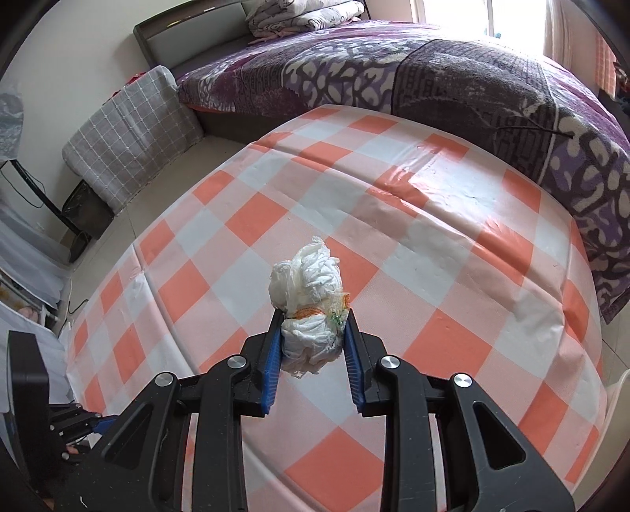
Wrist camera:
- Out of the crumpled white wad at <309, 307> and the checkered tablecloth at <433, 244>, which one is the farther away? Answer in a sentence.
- Comparing the checkered tablecloth at <433, 244> and the crumpled white wad at <309, 307>, the more distant object is the checkered tablecloth.
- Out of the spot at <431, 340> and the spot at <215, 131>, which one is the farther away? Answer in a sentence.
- Comparing the spot at <215, 131> and the spot at <431, 340>, the more distant object is the spot at <215, 131>.
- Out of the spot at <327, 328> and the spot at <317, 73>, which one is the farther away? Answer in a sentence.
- Comparing the spot at <317, 73> and the spot at <327, 328>, the more distant object is the spot at <317, 73>.
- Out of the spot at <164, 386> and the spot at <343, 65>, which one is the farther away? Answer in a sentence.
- Comparing the spot at <343, 65> and the spot at <164, 386>, the more distant object is the spot at <343, 65>.
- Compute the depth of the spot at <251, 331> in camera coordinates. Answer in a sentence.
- From the viewpoint of this photo, the spot at <251, 331> is 193 millimeters away.
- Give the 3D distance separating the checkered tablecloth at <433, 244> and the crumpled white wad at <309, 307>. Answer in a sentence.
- A string stretched from the checkered tablecloth at <433, 244> to the crumpled white wad at <309, 307> would measure 133 millimeters.
